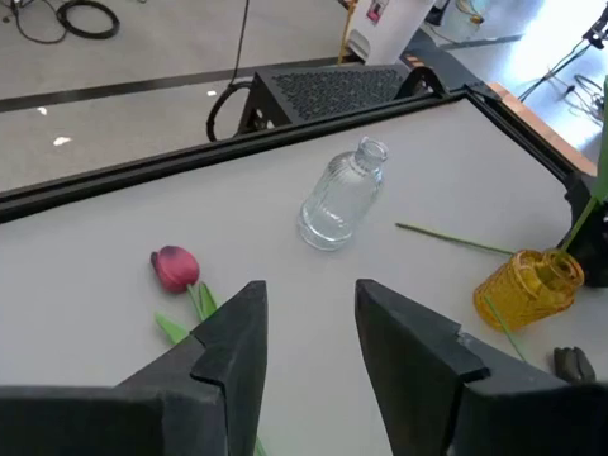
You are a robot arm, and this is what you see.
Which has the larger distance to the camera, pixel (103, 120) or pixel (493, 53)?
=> Pixel (493, 53)
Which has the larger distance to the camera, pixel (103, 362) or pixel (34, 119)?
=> Pixel (34, 119)
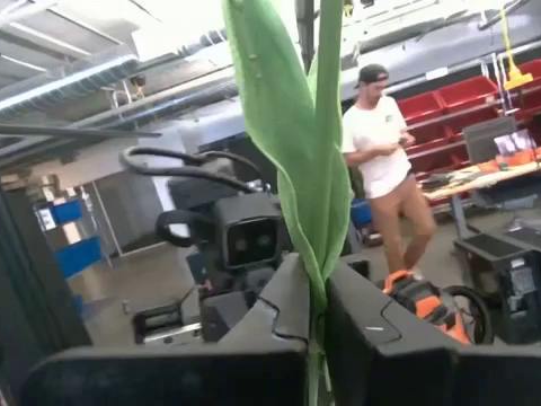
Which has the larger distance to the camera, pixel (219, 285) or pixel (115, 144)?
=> Pixel (115, 144)
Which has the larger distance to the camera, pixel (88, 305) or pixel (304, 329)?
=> Pixel (88, 305)
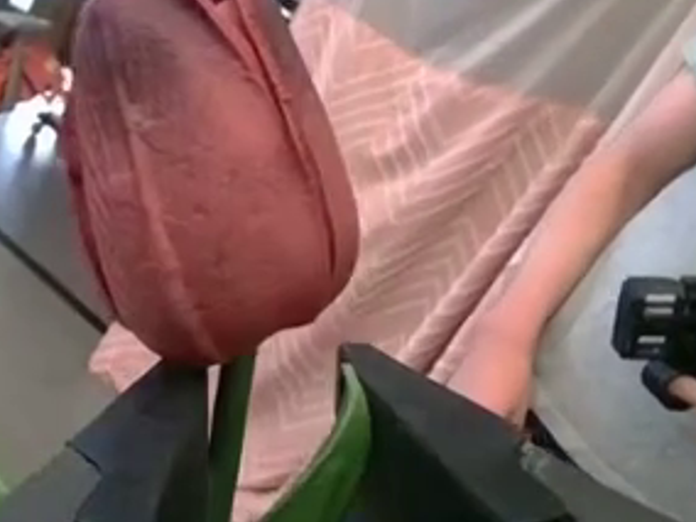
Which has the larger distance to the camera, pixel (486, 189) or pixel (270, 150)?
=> Pixel (486, 189)
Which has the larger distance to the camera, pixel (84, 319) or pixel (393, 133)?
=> Pixel (84, 319)
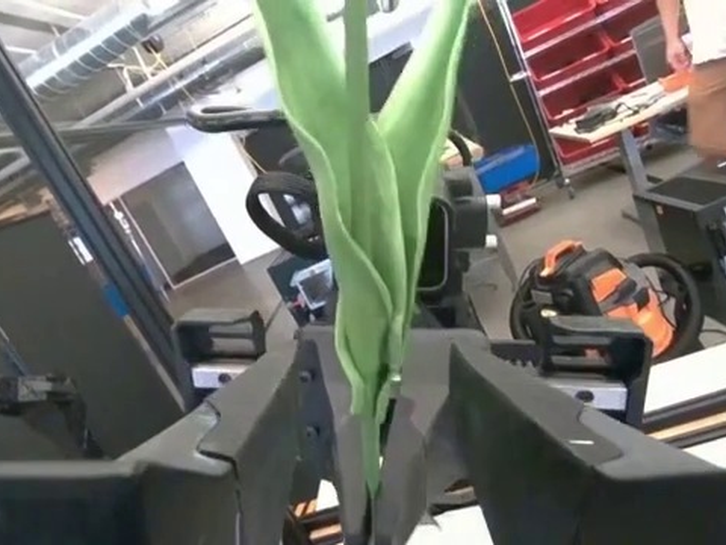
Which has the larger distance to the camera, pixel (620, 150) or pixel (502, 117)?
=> Pixel (502, 117)
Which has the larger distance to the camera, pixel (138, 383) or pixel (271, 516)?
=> Pixel (138, 383)
